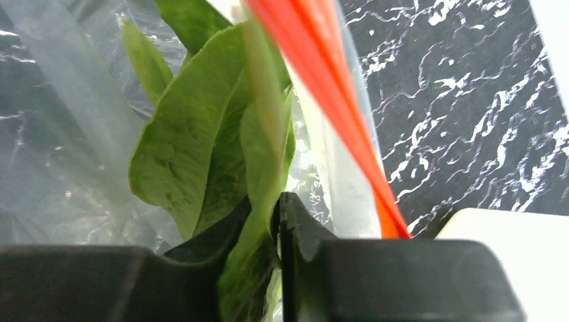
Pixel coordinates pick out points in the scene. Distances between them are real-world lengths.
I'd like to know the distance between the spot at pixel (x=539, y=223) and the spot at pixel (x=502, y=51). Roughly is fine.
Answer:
252 mm
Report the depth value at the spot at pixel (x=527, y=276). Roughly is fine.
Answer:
237 mm
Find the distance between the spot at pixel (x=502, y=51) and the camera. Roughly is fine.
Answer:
398 mm
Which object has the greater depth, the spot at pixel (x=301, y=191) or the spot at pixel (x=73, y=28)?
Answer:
the spot at pixel (x=301, y=191)
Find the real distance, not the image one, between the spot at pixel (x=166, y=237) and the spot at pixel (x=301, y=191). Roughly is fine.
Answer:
127 mm
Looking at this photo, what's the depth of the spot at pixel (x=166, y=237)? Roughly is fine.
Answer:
237 mm
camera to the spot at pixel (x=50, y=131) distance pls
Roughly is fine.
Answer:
203 mm
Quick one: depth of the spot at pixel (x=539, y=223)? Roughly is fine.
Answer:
276 mm
